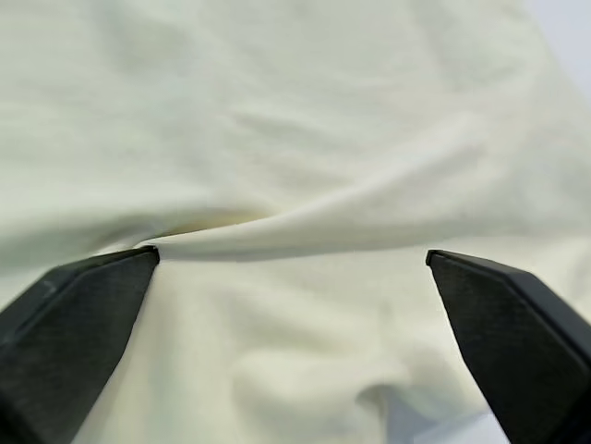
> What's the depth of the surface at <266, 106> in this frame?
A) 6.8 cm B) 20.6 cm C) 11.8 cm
C
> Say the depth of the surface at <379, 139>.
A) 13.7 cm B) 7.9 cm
A
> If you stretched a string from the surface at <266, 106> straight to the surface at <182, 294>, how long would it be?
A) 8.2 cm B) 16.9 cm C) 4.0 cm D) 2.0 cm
A
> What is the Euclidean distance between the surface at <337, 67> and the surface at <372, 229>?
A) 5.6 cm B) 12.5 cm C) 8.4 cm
C
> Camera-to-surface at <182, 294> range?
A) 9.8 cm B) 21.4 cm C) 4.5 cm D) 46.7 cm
A
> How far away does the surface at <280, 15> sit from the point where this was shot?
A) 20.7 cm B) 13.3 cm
B
